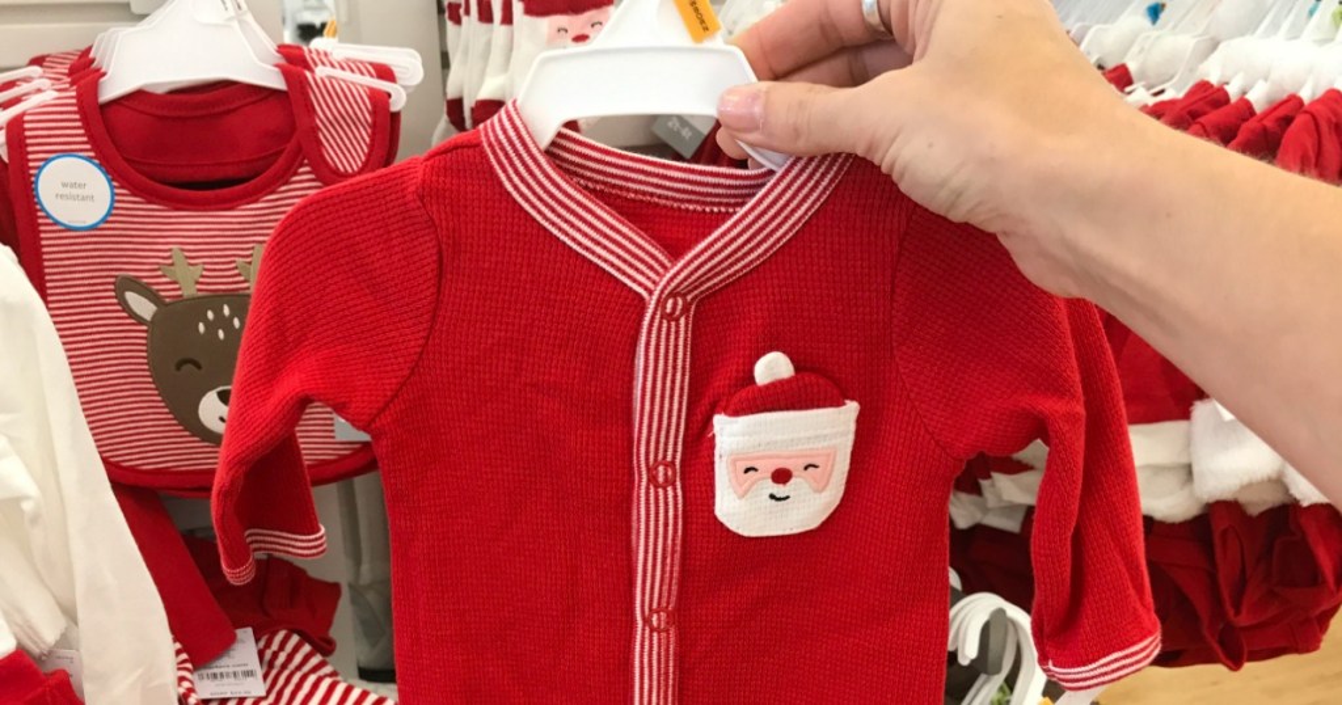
1. How far into the scene is the striped collar at column 658, row 184, counting from the camera?
roughly 52.3 centimeters
2. Longest visible extent of the striped cuff at column 1106, row 666?
roughly 4.5 centimeters
3. I'd like the distance from the camera to the red garment with white trim at column 616, row 414.
roughly 53.0 centimeters
